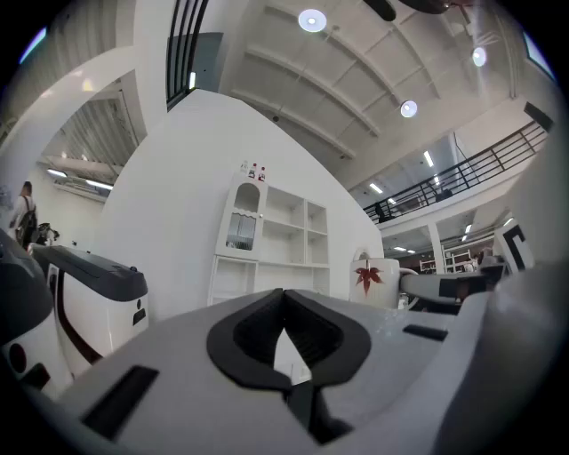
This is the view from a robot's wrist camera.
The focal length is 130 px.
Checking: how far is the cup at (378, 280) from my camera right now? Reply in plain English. I'd estimate 0.5 ft.
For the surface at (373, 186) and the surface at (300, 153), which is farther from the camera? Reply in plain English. The surface at (373, 186), I'd say.
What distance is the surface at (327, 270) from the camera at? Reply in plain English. 4.0 ft or so.
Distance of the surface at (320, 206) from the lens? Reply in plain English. Estimated at 4.6 ft.
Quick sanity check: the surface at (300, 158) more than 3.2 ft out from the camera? yep
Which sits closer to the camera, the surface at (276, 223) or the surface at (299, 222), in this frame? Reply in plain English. It's the surface at (276, 223).
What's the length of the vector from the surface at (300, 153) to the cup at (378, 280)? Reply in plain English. approx 7.3 ft
